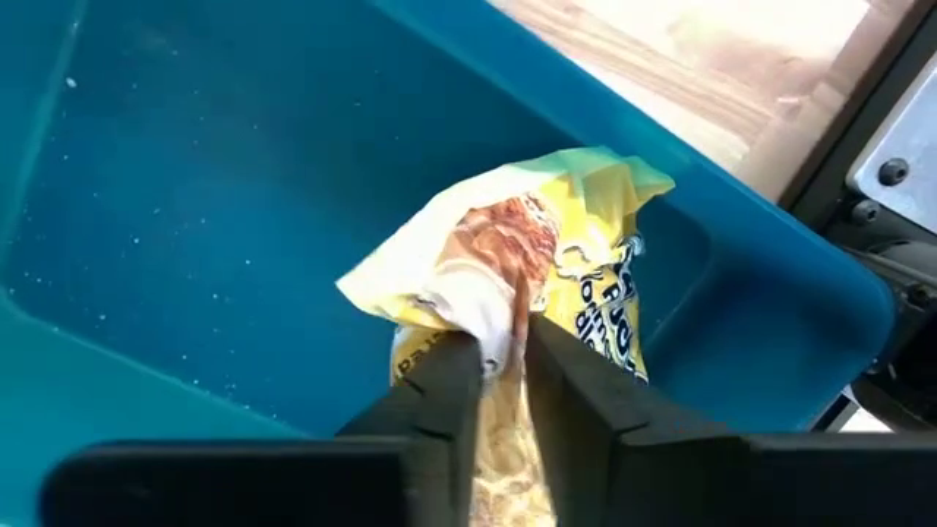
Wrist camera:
[request] In the direction the gripper is pointing, how far off is the blue bin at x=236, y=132? Report lengths in centimeters.
[reply] 7.0 cm
[request] How far should you strafe to line up with the blue bin? Report lengths in centimeters.
[reply] 8.9 cm left
[request] With depth held fixed, what translation aligns the gripper with the yellow noodle packet? Report lengths in centimeters.
[reply] 0.1 cm right; 2.4 cm up
[request] up or down, gripper frame, gripper line to the blue bin, how far
Report lengths in centimeters.
[reply] 4.0 cm up
